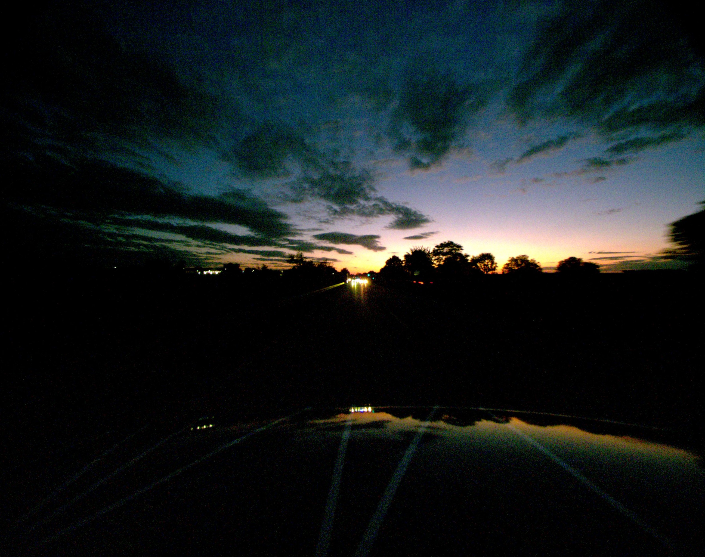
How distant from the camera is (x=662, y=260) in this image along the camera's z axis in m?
20.8

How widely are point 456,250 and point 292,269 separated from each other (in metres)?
47.8

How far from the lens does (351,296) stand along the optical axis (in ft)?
77.0

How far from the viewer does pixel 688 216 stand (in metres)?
20.5

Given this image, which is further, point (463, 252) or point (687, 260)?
point (463, 252)

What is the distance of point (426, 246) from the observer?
7713cm

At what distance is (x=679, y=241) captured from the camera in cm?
1887

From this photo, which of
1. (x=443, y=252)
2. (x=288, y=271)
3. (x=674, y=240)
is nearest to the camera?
(x=674, y=240)

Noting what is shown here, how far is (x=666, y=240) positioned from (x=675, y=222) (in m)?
1.94

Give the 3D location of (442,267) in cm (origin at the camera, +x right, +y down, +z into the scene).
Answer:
(2008, -318, 5612)

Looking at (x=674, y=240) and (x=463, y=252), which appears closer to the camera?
(x=674, y=240)

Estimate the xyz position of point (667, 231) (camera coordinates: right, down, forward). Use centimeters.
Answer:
(2696, -432, 2131)

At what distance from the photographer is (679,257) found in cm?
2048

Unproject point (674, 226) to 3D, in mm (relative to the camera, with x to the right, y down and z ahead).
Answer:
(23549, -4004, 18162)

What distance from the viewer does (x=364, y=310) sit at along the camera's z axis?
41.8 ft

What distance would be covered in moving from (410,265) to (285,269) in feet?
124

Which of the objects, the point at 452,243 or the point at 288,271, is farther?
the point at 288,271

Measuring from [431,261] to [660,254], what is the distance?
54.8m

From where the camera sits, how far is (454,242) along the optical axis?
2208 inches

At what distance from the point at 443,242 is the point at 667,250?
133 feet

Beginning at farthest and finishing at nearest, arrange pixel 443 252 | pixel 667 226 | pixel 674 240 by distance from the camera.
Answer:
1. pixel 443 252
2. pixel 667 226
3. pixel 674 240

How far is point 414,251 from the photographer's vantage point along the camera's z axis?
75714mm

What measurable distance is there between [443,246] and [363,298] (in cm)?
4569
